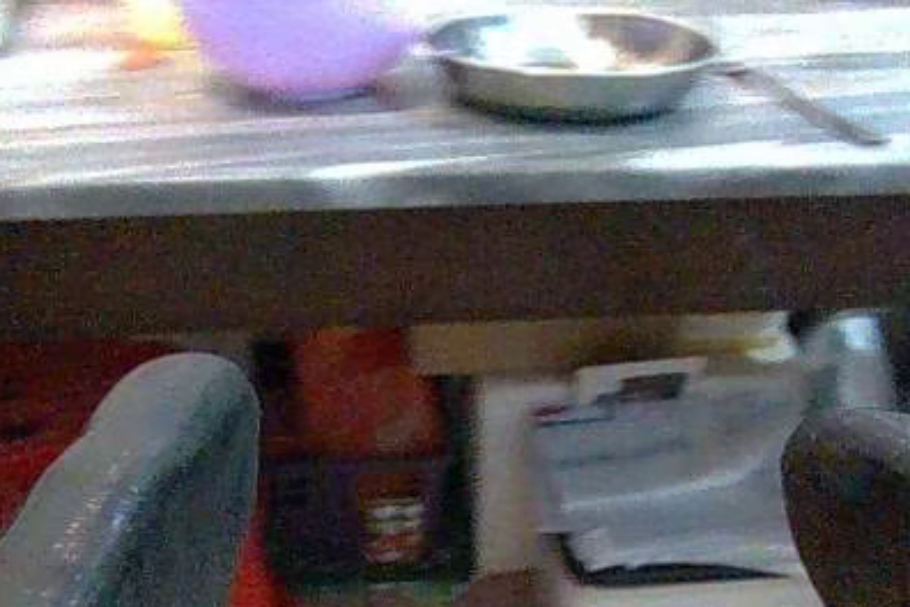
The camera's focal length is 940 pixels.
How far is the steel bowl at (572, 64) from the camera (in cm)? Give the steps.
Physical size ≈ 13.0 cm
Endpoints: (437, 59), (703, 69)
Size in the image = √((703 − 437)² + (69 − 59)²) = 266 px
Depth = focal length × physical size / size in the image = 940 × 13.0 / 266 = 45.9 cm
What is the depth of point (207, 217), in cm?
40.5
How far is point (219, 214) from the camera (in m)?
0.404
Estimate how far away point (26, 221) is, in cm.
39.8
